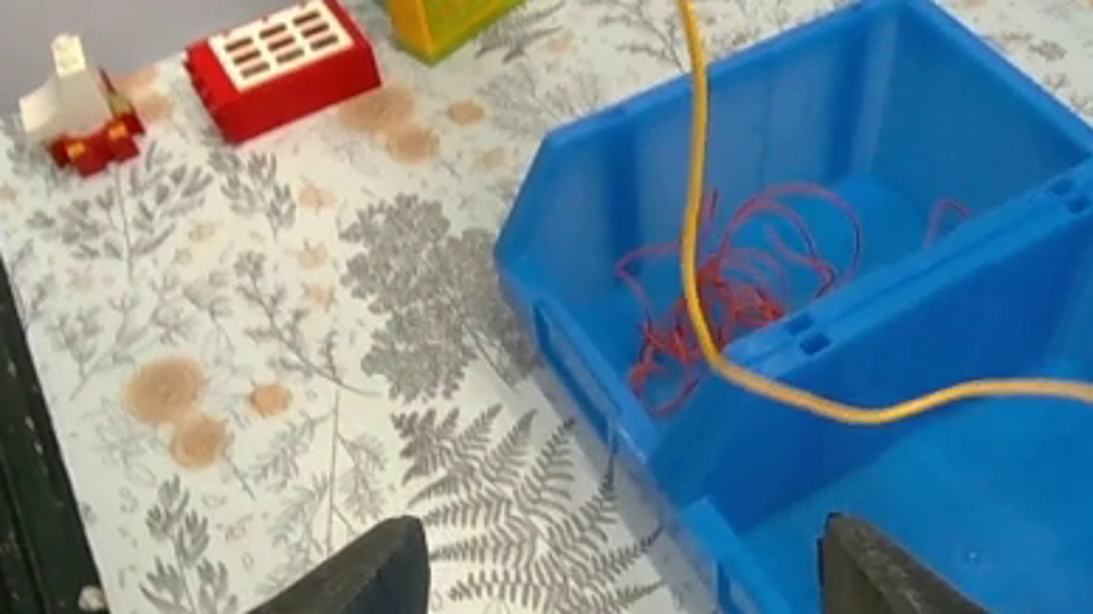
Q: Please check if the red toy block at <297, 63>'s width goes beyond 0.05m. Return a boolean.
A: True
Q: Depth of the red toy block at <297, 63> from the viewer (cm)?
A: It's about 64.6cm away.
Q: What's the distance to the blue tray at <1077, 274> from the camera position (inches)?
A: The camera is 19.4in from the blue tray at <1077, 274>.
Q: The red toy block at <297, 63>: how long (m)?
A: It's 0.100m long.
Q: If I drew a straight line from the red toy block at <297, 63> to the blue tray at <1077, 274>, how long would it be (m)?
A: I get 0.447m.
